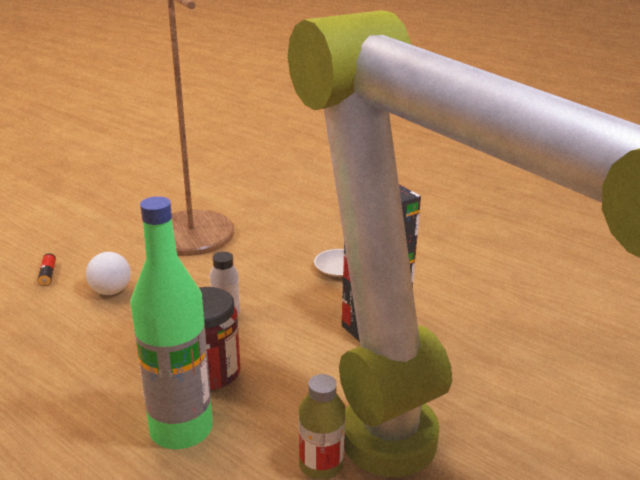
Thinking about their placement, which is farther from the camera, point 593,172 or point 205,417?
point 205,417

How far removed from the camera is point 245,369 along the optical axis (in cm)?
93.3

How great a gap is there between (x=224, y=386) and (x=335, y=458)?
0.205m

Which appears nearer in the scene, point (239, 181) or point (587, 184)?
point (587, 184)

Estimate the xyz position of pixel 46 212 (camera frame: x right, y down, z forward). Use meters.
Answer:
(-0.525, -0.053, 1.330)

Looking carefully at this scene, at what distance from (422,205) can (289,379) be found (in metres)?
0.579

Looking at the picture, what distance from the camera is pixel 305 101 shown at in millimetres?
695

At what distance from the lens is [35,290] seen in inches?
43.10

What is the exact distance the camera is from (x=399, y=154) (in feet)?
5.277

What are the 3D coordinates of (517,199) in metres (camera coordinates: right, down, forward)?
(0.401, -0.082, 1.405)

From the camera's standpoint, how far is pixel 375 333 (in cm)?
72.9

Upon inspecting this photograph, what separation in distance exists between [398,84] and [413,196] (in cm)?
28.2

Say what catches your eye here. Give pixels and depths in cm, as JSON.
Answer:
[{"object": "battery", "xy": [46, 269], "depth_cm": 111.1}, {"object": "bottle", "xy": [321, 429], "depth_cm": 73.4}]

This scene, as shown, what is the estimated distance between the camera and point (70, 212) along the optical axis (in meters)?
1.332

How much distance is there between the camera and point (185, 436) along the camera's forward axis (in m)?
0.800

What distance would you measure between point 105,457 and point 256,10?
2.587m

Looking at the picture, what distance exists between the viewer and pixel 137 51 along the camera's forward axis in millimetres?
2405

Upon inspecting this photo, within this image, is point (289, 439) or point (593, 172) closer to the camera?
point (593, 172)
